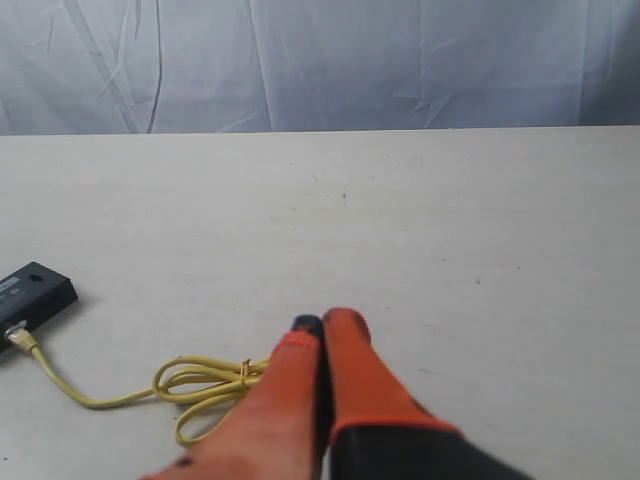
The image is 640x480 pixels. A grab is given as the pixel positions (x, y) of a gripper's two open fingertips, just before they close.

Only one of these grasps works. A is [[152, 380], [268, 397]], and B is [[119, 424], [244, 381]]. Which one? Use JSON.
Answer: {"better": "A", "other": "finger_hits_object"}

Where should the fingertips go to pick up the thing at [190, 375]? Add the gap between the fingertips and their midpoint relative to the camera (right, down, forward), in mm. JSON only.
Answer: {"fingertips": [[176, 368], [245, 417]], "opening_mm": 68, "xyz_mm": [-71, 112, 324]}

